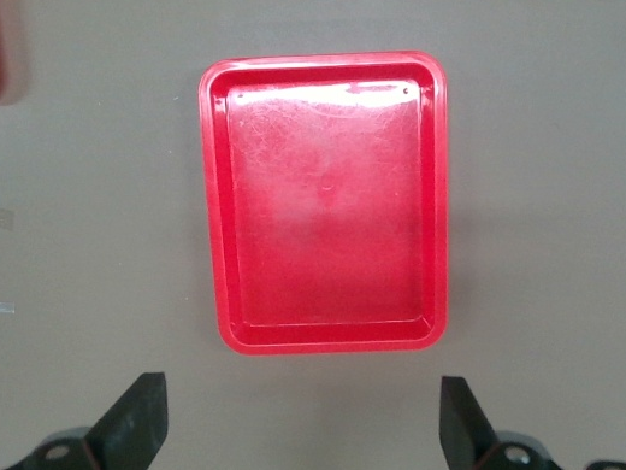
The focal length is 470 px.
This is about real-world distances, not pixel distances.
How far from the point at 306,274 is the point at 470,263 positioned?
194 mm

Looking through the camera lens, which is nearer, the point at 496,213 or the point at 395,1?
the point at 395,1

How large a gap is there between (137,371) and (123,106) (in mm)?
324

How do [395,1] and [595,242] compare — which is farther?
[595,242]

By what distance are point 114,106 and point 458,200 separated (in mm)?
407

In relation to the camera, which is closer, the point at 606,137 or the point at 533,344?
the point at 606,137

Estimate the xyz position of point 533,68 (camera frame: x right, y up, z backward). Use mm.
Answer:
(245, 185, -494)

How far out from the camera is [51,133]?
54.6cm

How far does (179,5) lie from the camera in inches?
19.98

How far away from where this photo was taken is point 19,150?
552 millimetres

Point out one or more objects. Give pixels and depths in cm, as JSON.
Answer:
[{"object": "tray", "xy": [324, 201], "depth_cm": 53.9}]

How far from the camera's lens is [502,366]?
567 millimetres

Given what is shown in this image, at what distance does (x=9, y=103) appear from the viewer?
542mm

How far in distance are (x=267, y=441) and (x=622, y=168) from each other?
54.4 cm

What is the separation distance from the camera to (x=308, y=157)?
530 mm

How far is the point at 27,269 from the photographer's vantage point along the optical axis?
1.909ft

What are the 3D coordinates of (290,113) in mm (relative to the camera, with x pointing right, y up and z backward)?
(-25, 136, -521)

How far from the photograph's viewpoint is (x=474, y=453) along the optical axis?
11.4cm
